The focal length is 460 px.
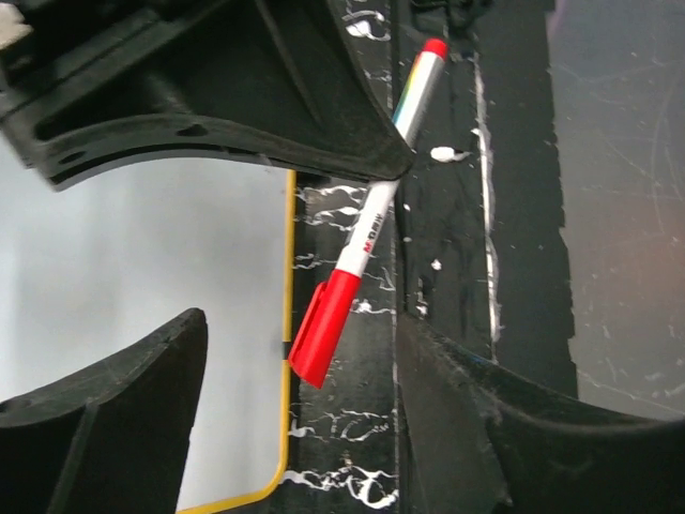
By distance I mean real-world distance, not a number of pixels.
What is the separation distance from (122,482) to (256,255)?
0.839ft

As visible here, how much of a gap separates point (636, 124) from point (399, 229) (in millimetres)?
191

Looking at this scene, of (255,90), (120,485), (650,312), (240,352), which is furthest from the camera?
(650,312)

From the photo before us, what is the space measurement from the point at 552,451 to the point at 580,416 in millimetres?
15

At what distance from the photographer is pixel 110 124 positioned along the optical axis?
11.0cm

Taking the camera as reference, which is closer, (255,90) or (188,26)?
(188,26)

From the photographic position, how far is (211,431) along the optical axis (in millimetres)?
288

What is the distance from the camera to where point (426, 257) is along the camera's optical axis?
0.366 m

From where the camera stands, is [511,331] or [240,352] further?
[511,331]

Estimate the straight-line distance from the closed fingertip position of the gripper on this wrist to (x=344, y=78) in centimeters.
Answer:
8.2

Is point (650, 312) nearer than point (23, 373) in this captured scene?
No

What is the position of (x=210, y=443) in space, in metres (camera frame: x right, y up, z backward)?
(-0.084, -0.119, -0.286)

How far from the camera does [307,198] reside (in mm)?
385

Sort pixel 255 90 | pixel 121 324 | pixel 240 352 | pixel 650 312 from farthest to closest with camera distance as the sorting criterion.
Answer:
pixel 650 312, pixel 240 352, pixel 121 324, pixel 255 90

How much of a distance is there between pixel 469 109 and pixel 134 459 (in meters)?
0.365

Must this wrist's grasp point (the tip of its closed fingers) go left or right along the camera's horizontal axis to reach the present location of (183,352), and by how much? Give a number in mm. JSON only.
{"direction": "left", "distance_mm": 27}

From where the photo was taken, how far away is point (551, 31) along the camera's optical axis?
383 millimetres

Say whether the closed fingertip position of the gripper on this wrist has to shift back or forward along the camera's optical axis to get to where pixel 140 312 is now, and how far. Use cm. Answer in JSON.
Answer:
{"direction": "forward", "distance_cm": 11.4}

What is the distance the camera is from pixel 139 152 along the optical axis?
0.135 meters

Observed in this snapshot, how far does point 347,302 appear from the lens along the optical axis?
6.54 inches

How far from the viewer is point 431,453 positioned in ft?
0.353

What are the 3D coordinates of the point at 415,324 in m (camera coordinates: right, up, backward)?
(0.020, -0.019, -0.128)

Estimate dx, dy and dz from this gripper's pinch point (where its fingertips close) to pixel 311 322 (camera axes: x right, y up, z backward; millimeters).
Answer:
(3, -5, -18)

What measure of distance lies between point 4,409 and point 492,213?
0.343 metres

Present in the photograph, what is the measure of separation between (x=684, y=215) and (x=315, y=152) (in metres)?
0.318

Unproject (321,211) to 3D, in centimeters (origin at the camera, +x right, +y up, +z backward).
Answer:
(-1.8, 3.7, -38.1)

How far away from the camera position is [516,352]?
1.125ft
